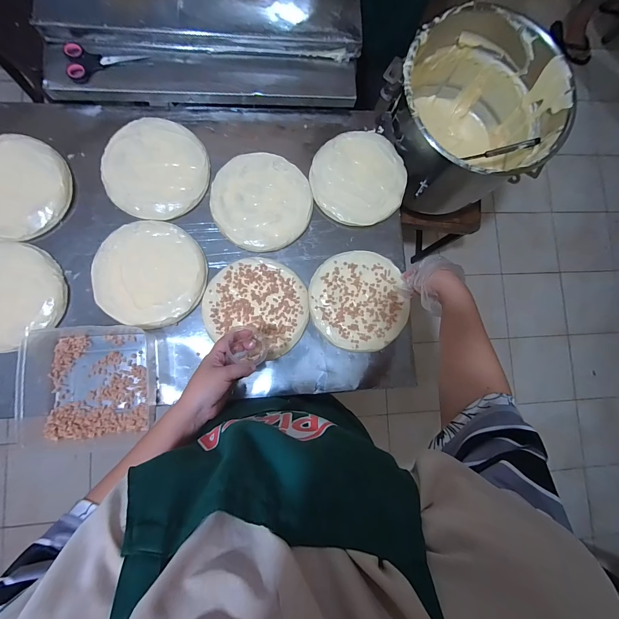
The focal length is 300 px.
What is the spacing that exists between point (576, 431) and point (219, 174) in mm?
1829

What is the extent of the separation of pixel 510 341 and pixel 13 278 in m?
1.71

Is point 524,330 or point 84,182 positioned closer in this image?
point 84,182

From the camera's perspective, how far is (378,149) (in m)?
0.62

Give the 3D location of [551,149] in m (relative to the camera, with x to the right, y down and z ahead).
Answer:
(0.485, -0.322, 0.603)

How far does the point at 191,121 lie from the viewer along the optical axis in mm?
633

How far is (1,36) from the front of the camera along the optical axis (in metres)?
1.06

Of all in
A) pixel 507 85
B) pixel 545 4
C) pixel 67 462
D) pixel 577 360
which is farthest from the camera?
pixel 545 4

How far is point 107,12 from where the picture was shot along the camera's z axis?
1.799 feet

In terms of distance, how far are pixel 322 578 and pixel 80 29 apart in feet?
2.95

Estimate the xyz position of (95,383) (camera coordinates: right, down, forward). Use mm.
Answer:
(-395, 137, 554)

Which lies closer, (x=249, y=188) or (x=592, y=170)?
(x=249, y=188)

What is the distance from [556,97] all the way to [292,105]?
558 millimetres

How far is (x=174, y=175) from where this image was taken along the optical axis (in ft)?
1.97

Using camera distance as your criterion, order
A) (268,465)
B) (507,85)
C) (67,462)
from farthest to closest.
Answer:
(67,462) > (507,85) > (268,465)

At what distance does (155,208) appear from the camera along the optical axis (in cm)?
59.1

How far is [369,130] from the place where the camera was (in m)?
0.65

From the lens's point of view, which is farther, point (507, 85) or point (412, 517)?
point (507, 85)

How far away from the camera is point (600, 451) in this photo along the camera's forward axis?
1401mm

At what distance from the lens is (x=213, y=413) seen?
403 millimetres

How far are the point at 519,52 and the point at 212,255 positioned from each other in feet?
2.61

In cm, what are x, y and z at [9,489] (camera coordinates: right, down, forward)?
(-113.3, 67.8, 113.6)

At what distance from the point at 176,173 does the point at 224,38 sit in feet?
0.89
